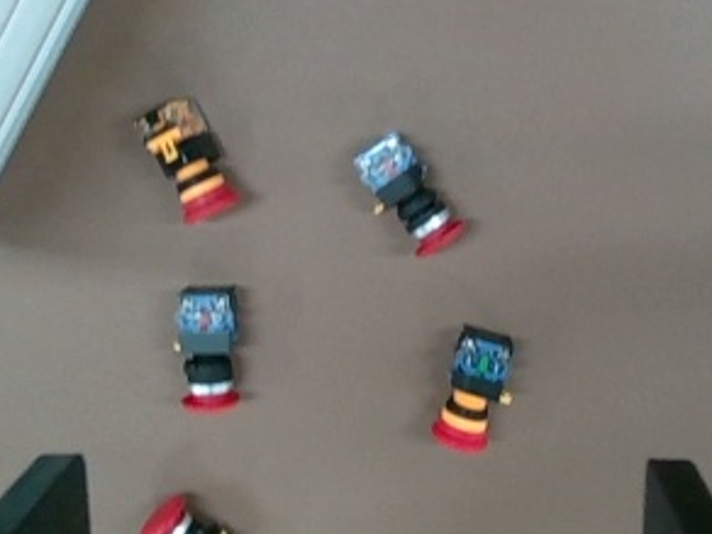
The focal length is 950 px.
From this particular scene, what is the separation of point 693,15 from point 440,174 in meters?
0.20

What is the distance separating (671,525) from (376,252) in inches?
19.83

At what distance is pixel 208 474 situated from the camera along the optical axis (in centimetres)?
67.9

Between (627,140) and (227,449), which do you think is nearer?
(627,140)

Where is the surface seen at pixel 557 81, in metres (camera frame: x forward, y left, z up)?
(0.601, -0.131, 0.121)

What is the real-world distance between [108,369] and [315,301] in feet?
0.49

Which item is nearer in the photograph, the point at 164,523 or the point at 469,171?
the point at 469,171

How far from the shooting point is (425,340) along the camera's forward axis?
2.121 feet

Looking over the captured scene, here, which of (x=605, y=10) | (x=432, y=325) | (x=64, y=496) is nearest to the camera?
(x=64, y=496)

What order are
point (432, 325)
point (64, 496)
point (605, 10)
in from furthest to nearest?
point (432, 325)
point (605, 10)
point (64, 496)

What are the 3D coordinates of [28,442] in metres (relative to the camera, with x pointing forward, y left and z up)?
(0.682, 0.224, -0.118)

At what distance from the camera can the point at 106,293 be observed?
25.75 inches

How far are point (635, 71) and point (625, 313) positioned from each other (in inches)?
6.38

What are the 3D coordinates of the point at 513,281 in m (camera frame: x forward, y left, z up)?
(0.633, -0.106, -0.009)

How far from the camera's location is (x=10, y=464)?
687 millimetres

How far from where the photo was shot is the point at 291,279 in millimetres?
643

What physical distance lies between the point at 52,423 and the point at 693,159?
469mm

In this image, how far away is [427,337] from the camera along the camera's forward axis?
64.6cm

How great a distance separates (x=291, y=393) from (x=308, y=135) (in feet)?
0.58

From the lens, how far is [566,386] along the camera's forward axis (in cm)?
64.8

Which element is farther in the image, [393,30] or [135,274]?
[135,274]

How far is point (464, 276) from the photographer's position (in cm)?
63.5

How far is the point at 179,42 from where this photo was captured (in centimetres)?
61.1
